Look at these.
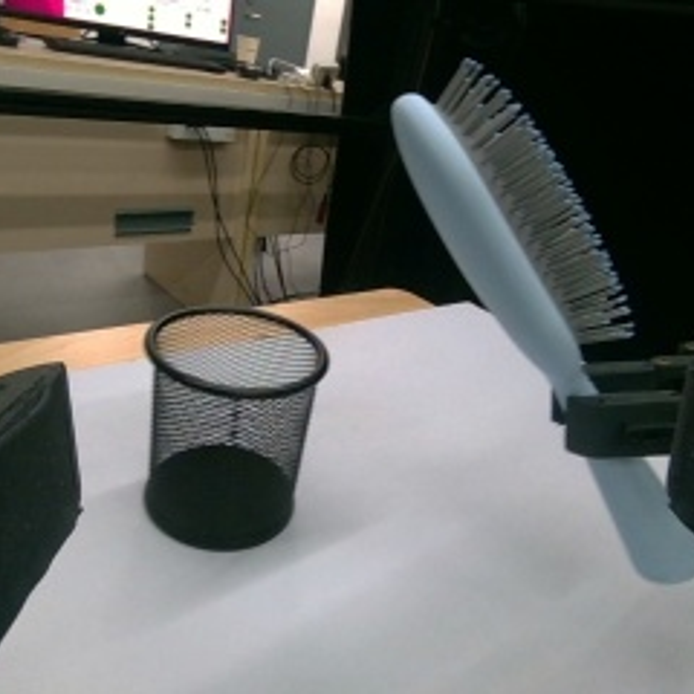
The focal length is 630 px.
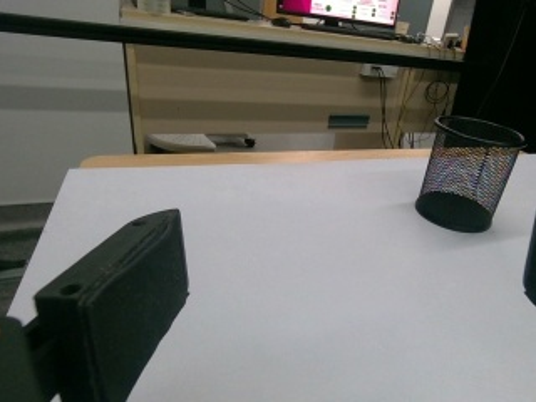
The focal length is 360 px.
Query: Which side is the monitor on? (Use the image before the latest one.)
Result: left
